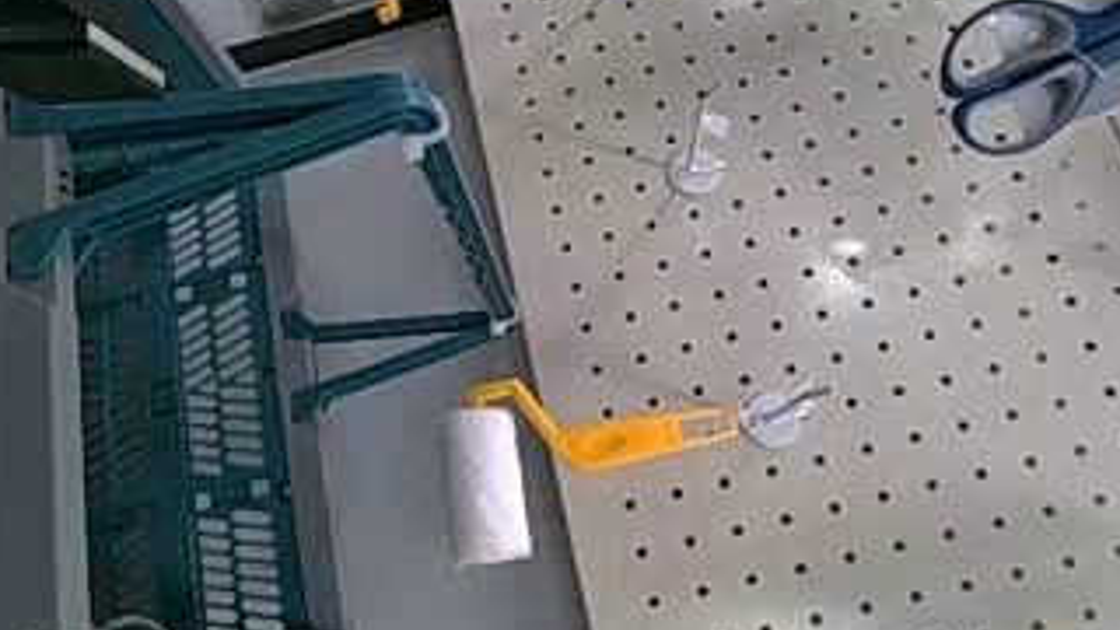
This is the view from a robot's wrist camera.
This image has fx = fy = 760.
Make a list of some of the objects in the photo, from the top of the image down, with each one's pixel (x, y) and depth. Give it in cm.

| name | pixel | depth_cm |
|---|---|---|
| white pegboard hook | [694, 169] | 50.7 |
| white pegboard hook | [775, 418] | 45.8 |
| yellow paint roller | [481, 439] | 39.1 |

